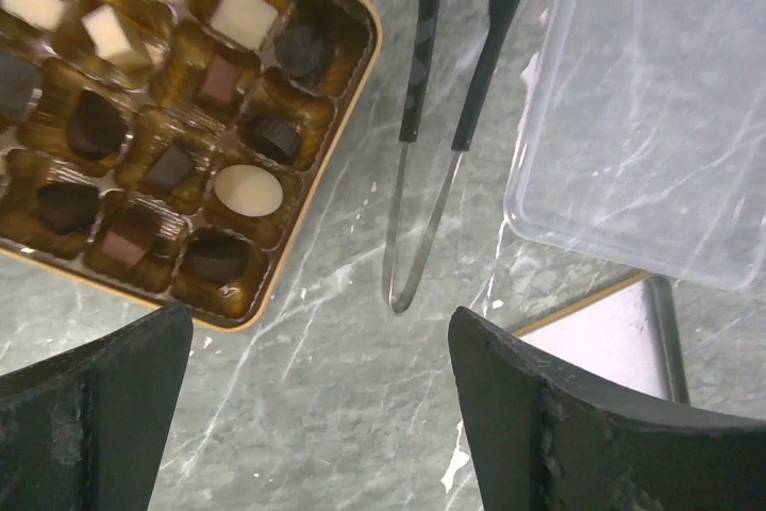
Would `dist(the lid near 647,185) > dist(the chocolate near 98,128)` evaluate to true, with dist measured from the camera?
A. no B. yes
B.
With two side-by-side cameras at this spot, which would have the smaller pixel offset between views: the chocolate near 98,128 or the lid near 647,185?
A. the chocolate B. the lid
B.
Turn the picture a full 360 degrees. Is the lid near 647,185 now to the right or left of the chocolate near 98,128?
A. left B. right
B.
After a vertical cut through the gripper's center, which piece, right or left, should I keep to get rid of the chocolate near 98,128?
A. left B. right
B.
